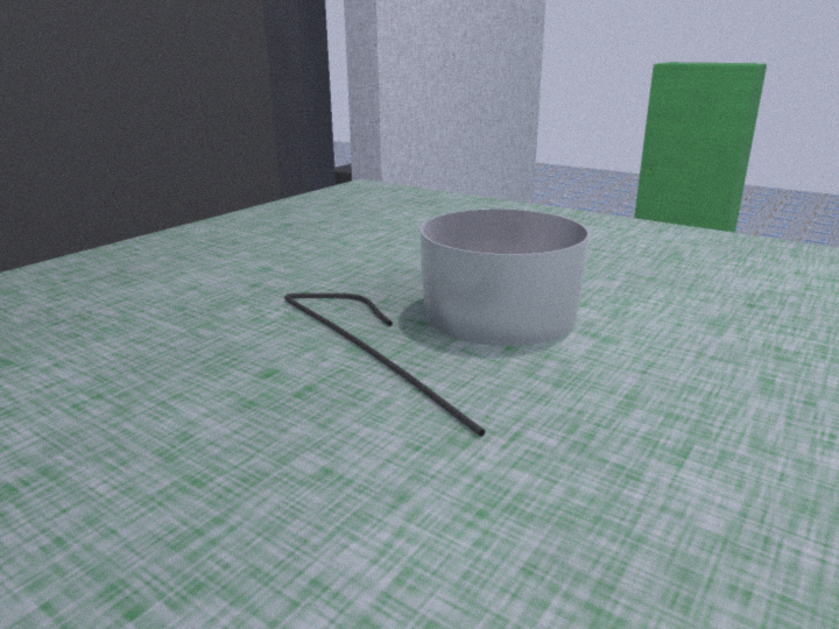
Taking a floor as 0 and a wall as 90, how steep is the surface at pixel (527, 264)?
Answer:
89°
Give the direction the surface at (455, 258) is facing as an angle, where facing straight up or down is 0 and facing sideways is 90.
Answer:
90°
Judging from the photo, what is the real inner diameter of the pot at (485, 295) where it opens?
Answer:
0.098 m
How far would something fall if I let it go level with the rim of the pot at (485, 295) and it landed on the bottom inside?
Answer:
0.050 m
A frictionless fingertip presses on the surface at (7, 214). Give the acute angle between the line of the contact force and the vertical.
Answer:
90°
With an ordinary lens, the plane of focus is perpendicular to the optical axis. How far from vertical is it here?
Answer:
23°
